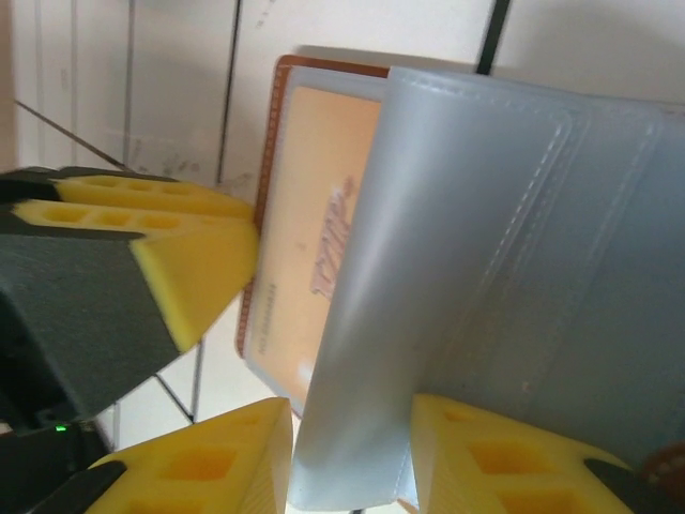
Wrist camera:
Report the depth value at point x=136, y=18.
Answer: It's about 20.7 cm away.
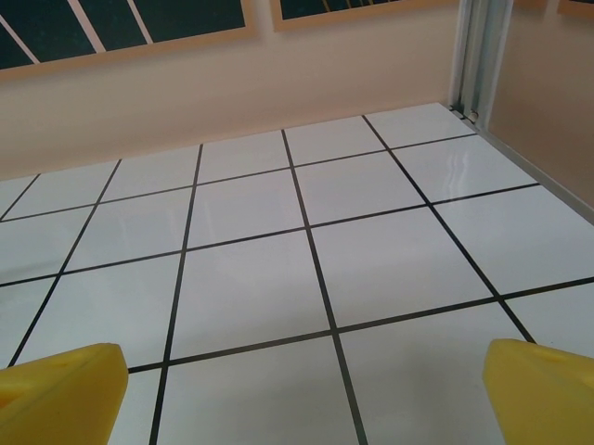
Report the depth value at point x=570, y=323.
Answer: It's about 20.0 cm away.
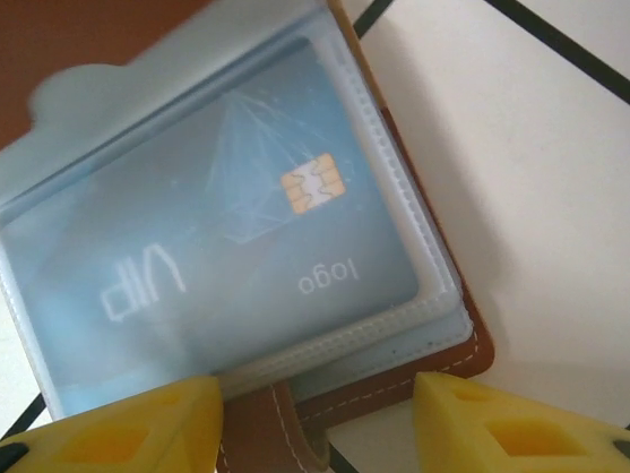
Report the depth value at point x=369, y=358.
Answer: It's about 8.9 cm away.
